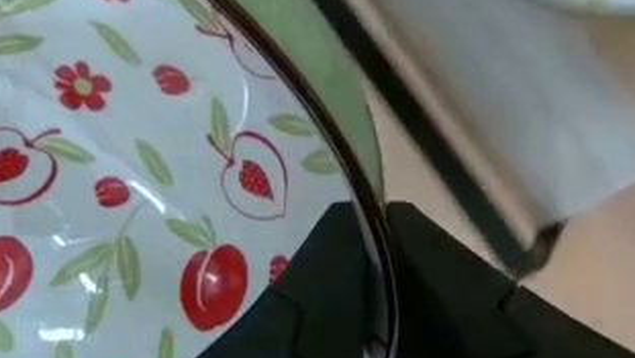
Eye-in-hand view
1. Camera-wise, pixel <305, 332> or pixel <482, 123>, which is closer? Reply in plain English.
From the camera's viewpoint, the closer of pixel <305, 332> and pixel <482, 123> is pixel <305, 332>.
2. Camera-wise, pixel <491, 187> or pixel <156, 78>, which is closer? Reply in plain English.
From the camera's viewpoint, the closer of pixel <491, 187> and pixel <156, 78> is pixel <156, 78>.
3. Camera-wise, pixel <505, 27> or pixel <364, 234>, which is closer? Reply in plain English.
From the camera's viewpoint, the closer of pixel <505, 27> and pixel <364, 234> is pixel <364, 234>.
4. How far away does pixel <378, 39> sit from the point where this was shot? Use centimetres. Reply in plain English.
The depth of pixel <378, 39> is 22.2 cm.
